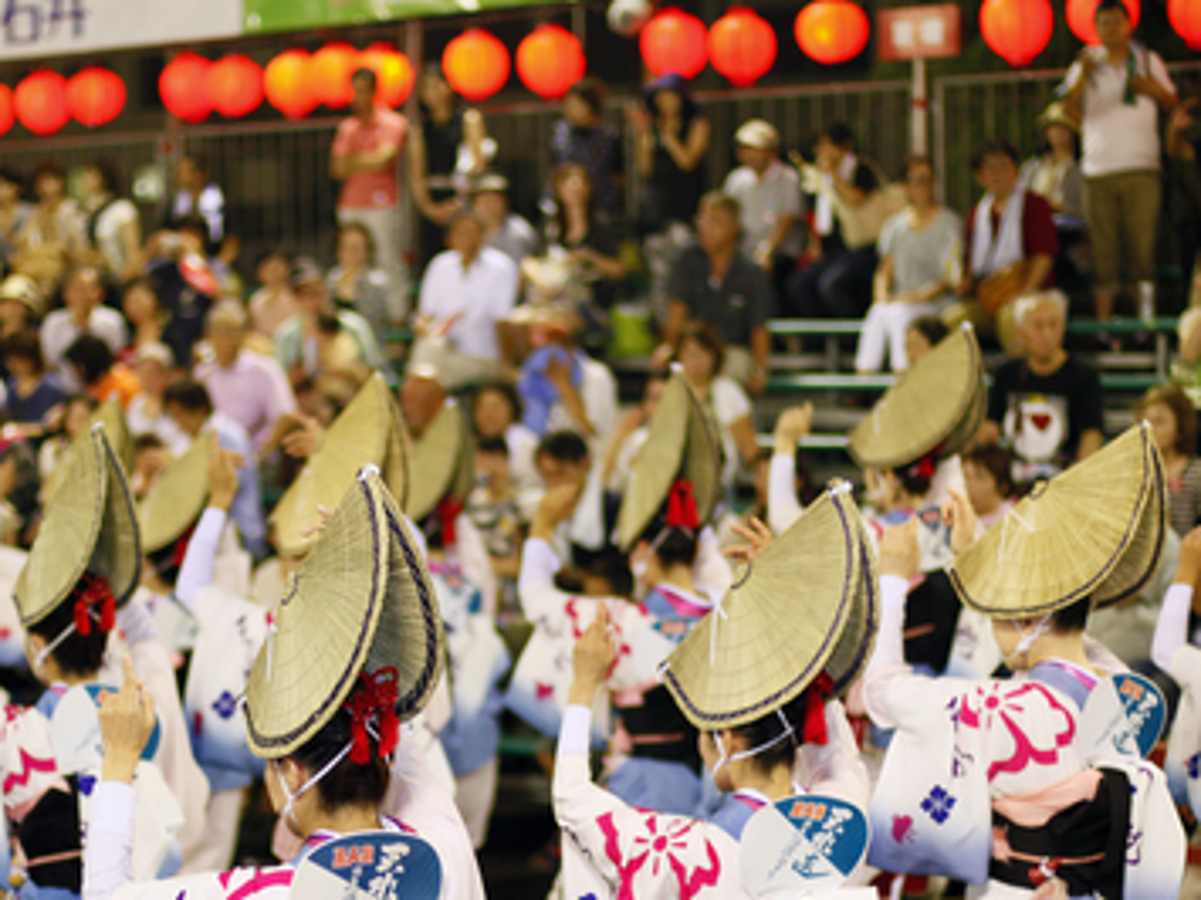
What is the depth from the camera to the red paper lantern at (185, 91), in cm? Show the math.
Edge pixels: (185, 51), (186, 121)
Physical span across the line of sight ≈ 38.9 cm
Span in the image = √((186 - 185)² + (121 - 51)²) = 70 px
Focal length ≈ 2120 px
Depth = focal length · physical span / span in the image = 2120 · 38.9 / 70 = 1178.1 cm
